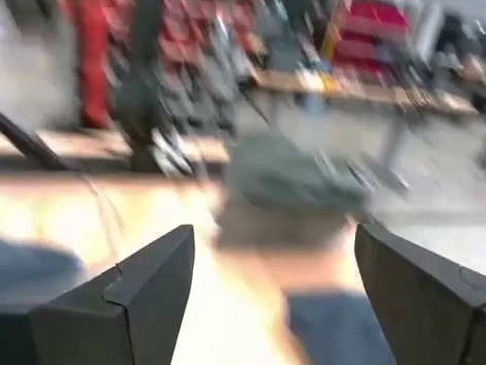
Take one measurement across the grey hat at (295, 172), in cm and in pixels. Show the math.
Actual size ~ 18.5 cm
Endpoints: (231, 162), (359, 183)
Apparent size = sqrt((359 - 231)**2 + (183 - 162)**2) = 130 px
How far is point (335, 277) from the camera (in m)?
0.45
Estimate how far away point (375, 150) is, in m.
3.51
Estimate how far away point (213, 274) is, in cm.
42.0
